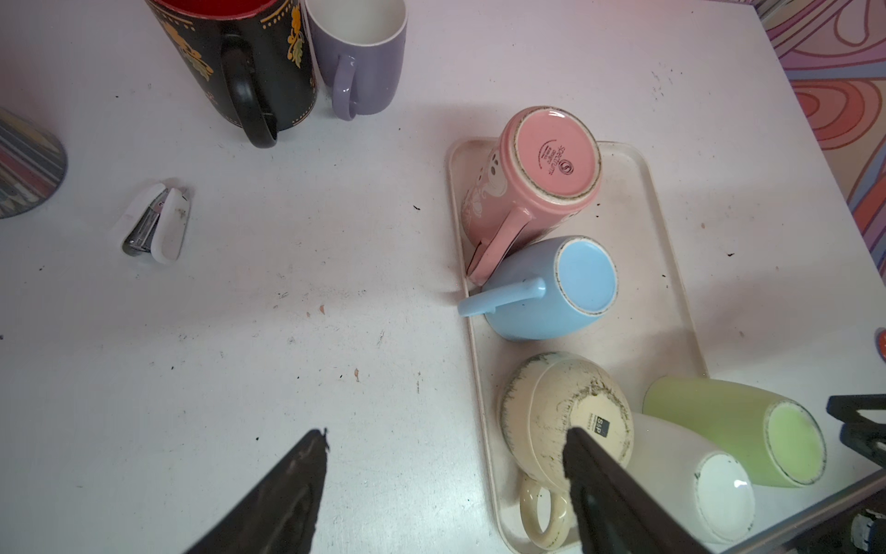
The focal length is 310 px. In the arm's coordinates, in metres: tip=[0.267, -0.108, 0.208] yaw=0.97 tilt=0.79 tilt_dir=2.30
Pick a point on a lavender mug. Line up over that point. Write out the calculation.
Lavender mug: at (367, 58)
Going straight down, the gripper lands at: (391, 400)
Offset right in the image ≈ -0.038 m
Offset up in the image ≈ 0.265 m
Image right, in the arm's axes = (cos(yaw), sin(yaw)) = (cos(0.97), sin(0.97)) = (0.565, 0.825)
Image up, in the arm's axes = (-sin(yaw), cos(yaw)) = (-0.825, 0.565)
Move = offset right × image right + offset up × image up = -0.038 × (0.565, 0.825) + 0.265 × (-0.825, 0.565) = (-0.240, 0.118) m
Goal = tip + move = (0.267, -0.108) + (-0.240, 0.118) = (0.027, 0.010) m
Distance to move = √((-0.240)² + 0.118²) = 0.267 m
Lined up already (within 0.02 m)? 0.267 ≥ 0.02, so no
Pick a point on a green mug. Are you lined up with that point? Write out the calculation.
Green mug: at (745, 418)
Going straight down, the gripper lands at: (391, 400)
Offset right in the image ≈ 0.274 m
Offset up in the image ≈ -0.014 m
Image right, in the arm's axes = (cos(yaw), sin(yaw)) = (cos(0.97), sin(0.97)) = (0.565, 0.825)
Image up, in the arm's axes = (-sin(yaw), cos(yaw)) = (-0.825, 0.565)
Move = offset right × image right + offset up × image up = 0.274 × (0.565, 0.825) + (-0.014) × (-0.825, 0.565) = (0.166, 0.218) m
Goal = tip + move = (0.267, -0.108) + (0.166, 0.218) = (0.433, 0.110) m
Distance to move = √(0.166² + 0.218²) = 0.274 m
Lined up (within 0.02 m)? 0.274 ≥ 0.02, so no
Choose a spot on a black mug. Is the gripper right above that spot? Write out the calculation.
Black mug: at (241, 41)
Going straight down, the gripper lands at: (391, 400)
Offset right in the image ≈ -0.122 m
Offset up in the image ≈ 0.233 m
Image right, in the arm's axes = (cos(yaw), sin(yaw)) = (cos(0.97), sin(0.97)) = (0.565, 0.825)
Image up, in the arm's axes = (-sin(yaw), cos(yaw)) = (-0.825, 0.565)
Move = offset right × image right + offset up × image up = -0.122 × (0.565, 0.825) + 0.233 × (-0.825, 0.565) = (-0.261, 0.031) m
Goal = tip + move = (0.267, -0.108) + (-0.261, 0.031) = (0.006, -0.077) m
Distance to move = √((-0.261)² + 0.031²) = 0.263 m
Lined up (within 0.02 m)? 0.263 ≥ 0.02, so no
